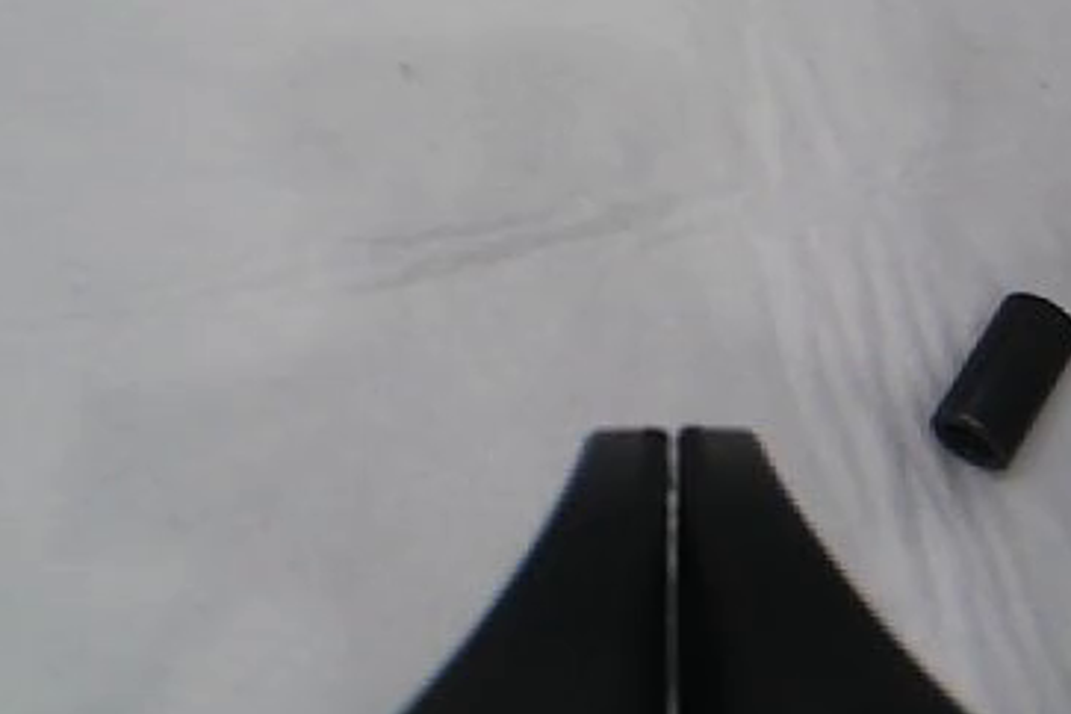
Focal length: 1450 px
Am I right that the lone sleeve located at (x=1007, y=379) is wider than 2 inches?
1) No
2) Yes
1)
